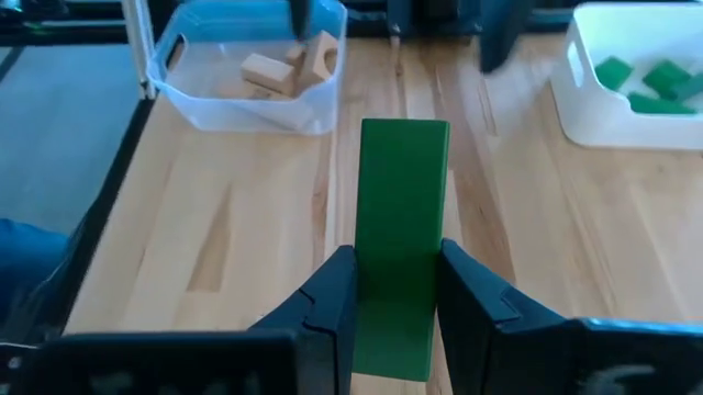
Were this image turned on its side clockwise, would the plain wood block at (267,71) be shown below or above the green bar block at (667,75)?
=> above
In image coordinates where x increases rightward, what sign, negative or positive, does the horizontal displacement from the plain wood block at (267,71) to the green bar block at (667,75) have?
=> positive
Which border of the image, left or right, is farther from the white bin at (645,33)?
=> left
